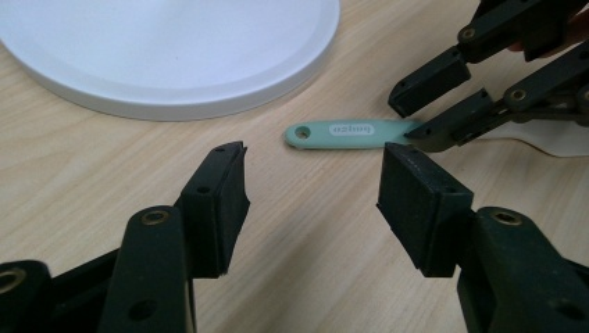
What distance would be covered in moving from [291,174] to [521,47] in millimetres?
133

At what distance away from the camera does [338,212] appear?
142 mm

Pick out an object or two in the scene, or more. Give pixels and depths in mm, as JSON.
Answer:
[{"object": "handle", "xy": [343, 132], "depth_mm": 154}]

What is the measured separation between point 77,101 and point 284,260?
0.129 metres

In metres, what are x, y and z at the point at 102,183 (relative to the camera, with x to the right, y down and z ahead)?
(-0.086, 0.008, 0.134)

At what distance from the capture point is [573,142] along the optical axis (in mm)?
180

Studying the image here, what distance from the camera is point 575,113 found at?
4.61 inches

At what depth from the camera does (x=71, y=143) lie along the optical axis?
14.1 centimetres

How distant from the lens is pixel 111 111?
5.88 inches

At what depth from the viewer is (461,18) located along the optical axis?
23.9 cm

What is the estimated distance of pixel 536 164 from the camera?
174 mm

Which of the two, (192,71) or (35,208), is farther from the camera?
(192,71)

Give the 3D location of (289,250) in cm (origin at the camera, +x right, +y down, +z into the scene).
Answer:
(-0.2, 3.6, 13.0)

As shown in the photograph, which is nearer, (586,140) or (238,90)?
(238,90)

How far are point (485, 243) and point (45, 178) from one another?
16.6 centimetres

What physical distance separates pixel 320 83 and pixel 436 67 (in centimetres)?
6.4

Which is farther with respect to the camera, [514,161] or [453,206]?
[514,161]

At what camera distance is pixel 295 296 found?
12.1cm
